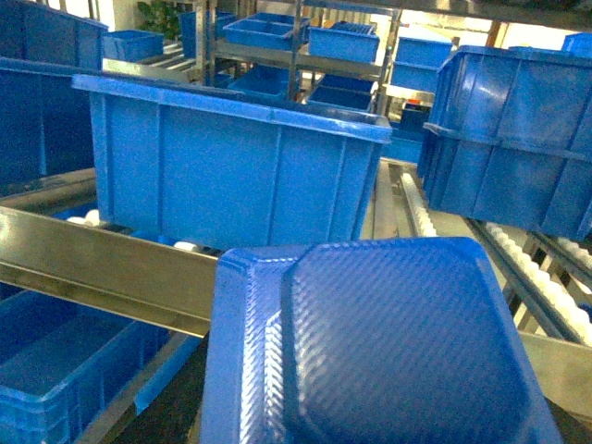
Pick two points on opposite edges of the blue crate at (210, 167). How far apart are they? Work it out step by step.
True size ≈ 32.2 cm
Edges: (95, 147), (370, 195)
Size in the image = √((370 - 95)² + (195 - 147)²) = 279 px
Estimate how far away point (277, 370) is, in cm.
6.9
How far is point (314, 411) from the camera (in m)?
0.064
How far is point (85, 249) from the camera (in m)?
0.395
